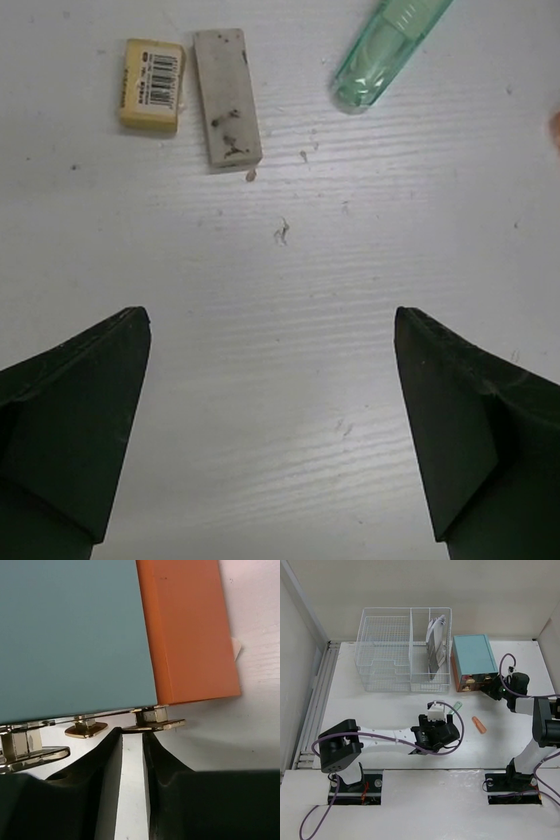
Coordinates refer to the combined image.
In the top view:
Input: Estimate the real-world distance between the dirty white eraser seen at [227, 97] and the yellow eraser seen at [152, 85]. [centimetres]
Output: Around 2.9 cm.
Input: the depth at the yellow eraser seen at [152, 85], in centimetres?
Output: Its depth is about 20.3 cm.
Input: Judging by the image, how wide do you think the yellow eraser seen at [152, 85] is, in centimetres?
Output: Probably around 2.2 cm.
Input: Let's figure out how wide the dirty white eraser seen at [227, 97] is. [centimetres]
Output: That'd be about 2.0 cm.
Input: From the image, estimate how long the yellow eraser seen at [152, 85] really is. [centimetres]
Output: around 3.4 cm
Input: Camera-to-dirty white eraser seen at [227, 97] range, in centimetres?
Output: 21.0 cm, roughly.
